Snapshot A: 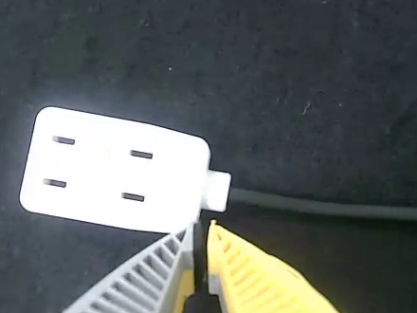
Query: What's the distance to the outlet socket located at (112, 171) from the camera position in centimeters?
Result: It's 12.4 centimeters away.
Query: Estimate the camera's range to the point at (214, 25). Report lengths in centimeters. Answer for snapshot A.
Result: Maybe 13.7 centimeters.
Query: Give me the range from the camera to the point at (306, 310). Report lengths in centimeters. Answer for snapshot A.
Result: Roughly 8.7 centimeters.
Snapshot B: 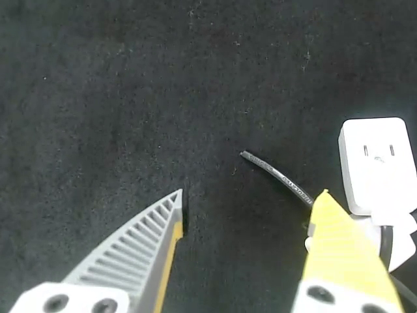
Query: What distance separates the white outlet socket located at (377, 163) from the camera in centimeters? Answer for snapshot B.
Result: Roughly 14.6 centimeters from the viewpoint.
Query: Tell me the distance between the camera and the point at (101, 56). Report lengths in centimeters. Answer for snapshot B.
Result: Somewhere near 17.1 centimeters.
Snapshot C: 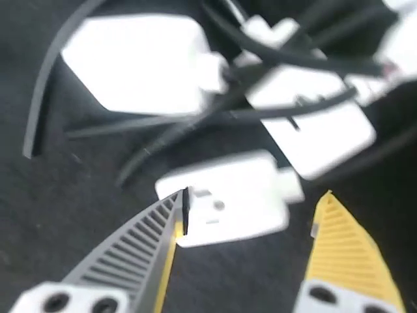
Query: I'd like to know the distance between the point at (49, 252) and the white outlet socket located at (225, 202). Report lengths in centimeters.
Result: The distance is about 10.3 centimeters.
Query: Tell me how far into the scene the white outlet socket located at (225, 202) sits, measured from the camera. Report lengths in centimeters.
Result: Estimated at 11.5 centimeters.
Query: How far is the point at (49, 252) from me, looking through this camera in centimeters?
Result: It's 15.6 centimeters away.
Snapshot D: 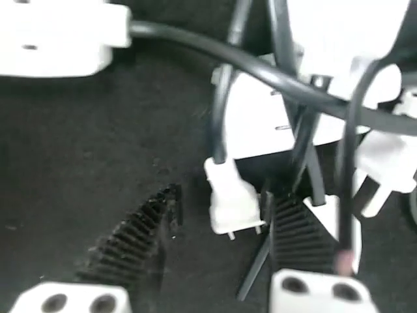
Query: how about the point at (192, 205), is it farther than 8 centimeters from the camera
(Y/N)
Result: Y
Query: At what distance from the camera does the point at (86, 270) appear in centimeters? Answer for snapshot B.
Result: Roughly 8.6 centimeters.
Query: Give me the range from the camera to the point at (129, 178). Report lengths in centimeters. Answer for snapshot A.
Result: It's 12.4 centimeters away.
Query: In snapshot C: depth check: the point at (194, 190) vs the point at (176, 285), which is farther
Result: The point at (176, 285) is further away.
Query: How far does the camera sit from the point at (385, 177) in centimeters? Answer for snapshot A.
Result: Depth: 13.1 centimeters.
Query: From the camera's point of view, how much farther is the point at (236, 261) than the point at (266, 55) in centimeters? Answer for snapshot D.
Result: Around 4.9 centimeters, I think.
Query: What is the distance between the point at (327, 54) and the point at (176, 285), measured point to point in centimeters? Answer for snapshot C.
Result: Roughly 12.5 centimeters in a straight line.
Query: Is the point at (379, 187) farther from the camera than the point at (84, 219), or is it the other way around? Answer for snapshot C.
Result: The point at (84, 219) is further.
